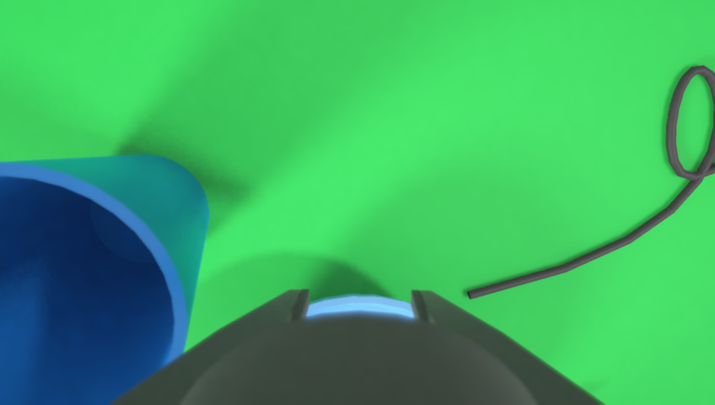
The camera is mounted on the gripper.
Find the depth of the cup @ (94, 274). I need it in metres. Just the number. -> 0.191
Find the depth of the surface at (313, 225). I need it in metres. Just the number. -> 0.225
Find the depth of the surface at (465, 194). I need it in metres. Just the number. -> 0.233
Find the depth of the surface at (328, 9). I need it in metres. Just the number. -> 0.205
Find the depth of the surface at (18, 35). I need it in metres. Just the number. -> 0.190
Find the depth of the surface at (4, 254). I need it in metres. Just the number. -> 0.152
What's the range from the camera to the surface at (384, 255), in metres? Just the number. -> 0.234
